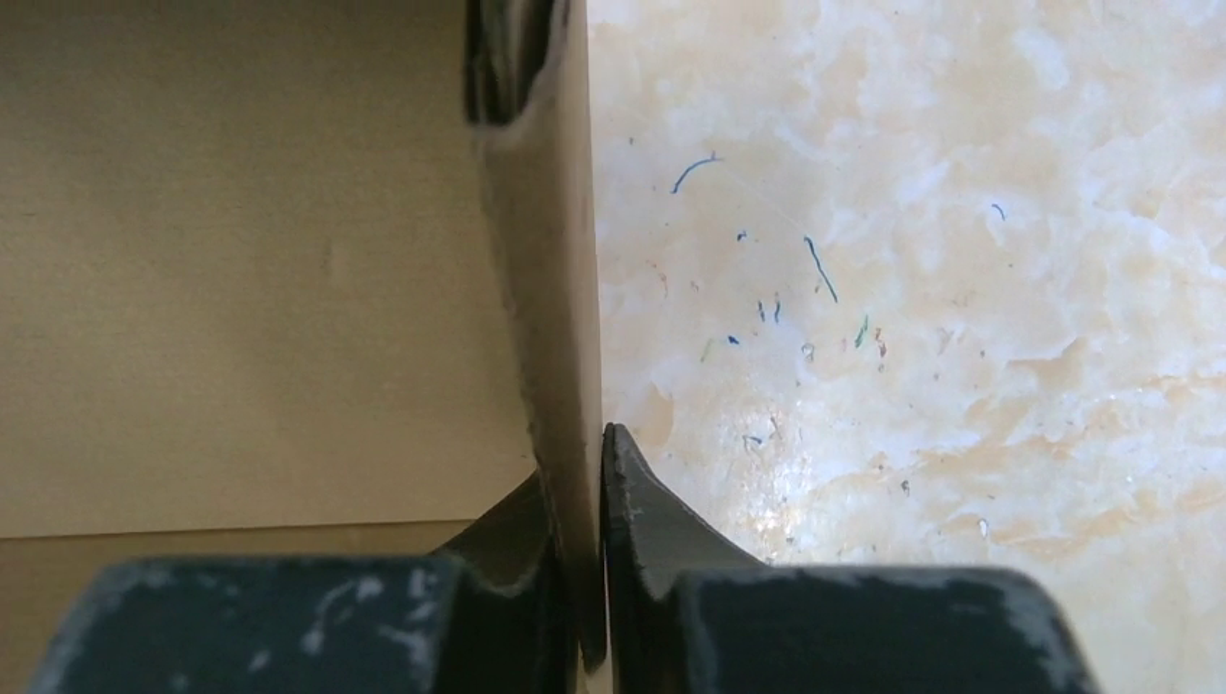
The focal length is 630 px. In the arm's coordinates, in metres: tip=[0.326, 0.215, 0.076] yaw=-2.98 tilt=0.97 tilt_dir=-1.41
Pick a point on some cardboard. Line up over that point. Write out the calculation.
Cardboard: pixel (258, 365)
Going straight down, the gripper lands at: (599, 430)
Offset right in the picture ≈ -0.112 m
Offset up in the picture ≈ 0.020 m
Picture right, in the arm's axes = (cos(yaw), sin(yaw)) = (cos(-2.98), sin(-2.98)) = (-0.987, -0.161)
Picture up, in the arm's axes = (-sin(yaw), cos(yaw)) = (0.161, -0.987)
Move = offset right · picture right + offset up · picture up = -0.112 · (-0.987, -0.161) + 0.020 · (0.161, -0.987) = (0.114, -0.002) m
Goal = tip + move = (0.326, 0.215) + (0.114, -0.002) = (0.440, 0.213) m
Distance to move = √(0.114² + (-0.002)²) = 0.114 m
Lined up before the move (within 0.02 m)? 0.114 ≥ 0.02, so no
